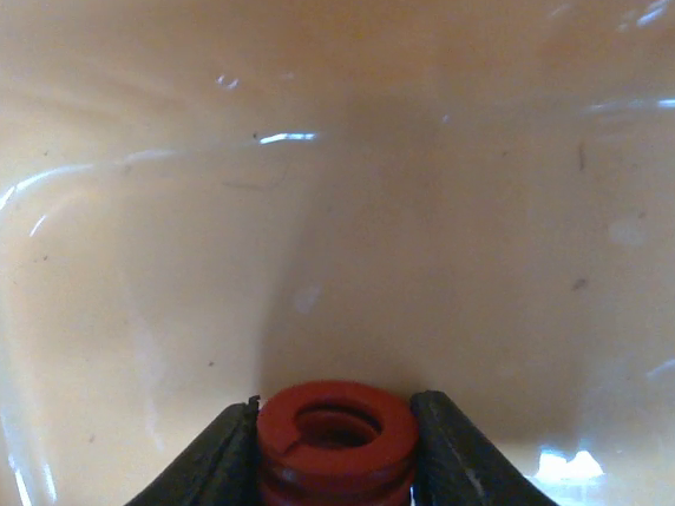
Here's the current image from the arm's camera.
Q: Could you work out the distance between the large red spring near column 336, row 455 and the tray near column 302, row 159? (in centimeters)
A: Around 5.4 centimetres.
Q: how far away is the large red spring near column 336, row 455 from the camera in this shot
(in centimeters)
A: Maybe 7.8 centimetres.
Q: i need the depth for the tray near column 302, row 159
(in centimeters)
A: It's about 8.9 centimetres away.
